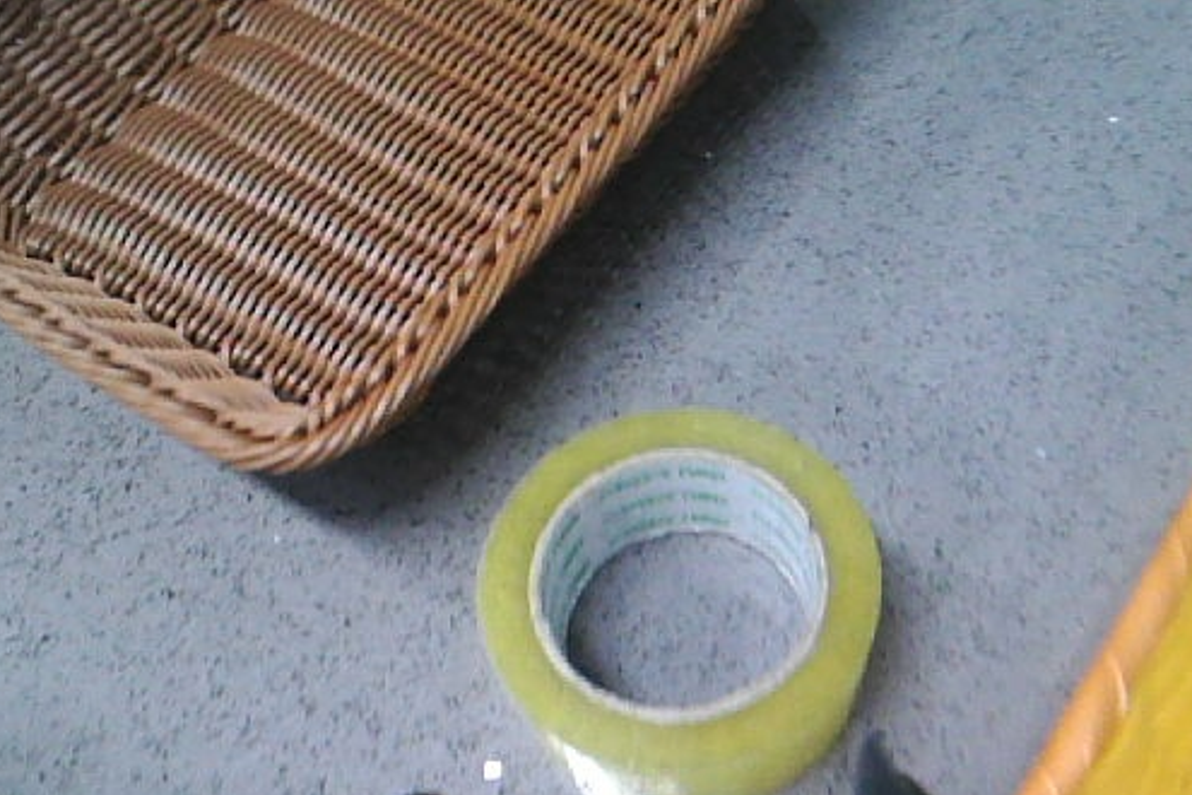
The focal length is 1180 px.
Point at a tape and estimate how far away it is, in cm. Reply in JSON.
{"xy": [665, 473], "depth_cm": 34.8}
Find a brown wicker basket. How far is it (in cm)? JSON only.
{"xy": [246, 208], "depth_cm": 44.1}
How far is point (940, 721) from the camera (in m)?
0.348
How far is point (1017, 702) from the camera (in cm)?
34.9
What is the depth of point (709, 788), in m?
0.317
